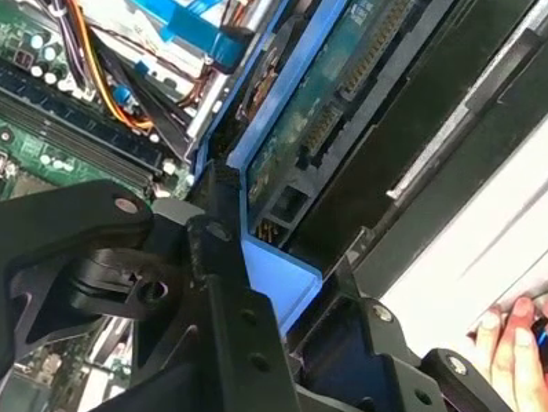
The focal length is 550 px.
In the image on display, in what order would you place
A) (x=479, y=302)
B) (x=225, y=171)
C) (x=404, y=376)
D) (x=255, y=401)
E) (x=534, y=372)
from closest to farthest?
(x=255, y=401) → (x=404, y=376) → (x=225, y=171) → (x=534, y=372) → (x=479, y=302)

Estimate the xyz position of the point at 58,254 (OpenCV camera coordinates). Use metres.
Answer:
(-0.037, 0.008, 0.091)

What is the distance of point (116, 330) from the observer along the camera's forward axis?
1.155 feet

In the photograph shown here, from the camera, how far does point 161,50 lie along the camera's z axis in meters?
0.294

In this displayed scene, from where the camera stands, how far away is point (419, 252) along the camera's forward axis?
0.226 metres

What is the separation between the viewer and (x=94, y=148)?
36.2cm

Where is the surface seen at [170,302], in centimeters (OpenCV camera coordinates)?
(-2.1, 2.0, 11.0)

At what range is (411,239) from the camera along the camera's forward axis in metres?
0.223

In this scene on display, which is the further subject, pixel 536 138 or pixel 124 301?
pixel 536 138

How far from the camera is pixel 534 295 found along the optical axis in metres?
0.458

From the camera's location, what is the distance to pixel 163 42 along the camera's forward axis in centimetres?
29.1

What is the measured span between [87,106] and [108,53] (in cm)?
6.3

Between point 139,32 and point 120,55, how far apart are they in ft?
0.062

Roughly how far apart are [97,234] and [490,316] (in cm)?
42.2

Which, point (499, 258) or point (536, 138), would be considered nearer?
point (536, 138)

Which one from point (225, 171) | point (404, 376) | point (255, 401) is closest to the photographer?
point (255, 401)

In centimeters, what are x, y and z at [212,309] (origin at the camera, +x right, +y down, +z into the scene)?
(-1.0, 1.7, 8.8)

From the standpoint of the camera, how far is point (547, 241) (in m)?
0.435

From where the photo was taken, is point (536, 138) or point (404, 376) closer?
point (404, 376)

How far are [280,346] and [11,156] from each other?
1.110 ft

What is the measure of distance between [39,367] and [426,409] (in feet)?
1.338

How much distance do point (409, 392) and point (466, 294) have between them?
0.389 metres

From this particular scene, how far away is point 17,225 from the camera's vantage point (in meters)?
0.089
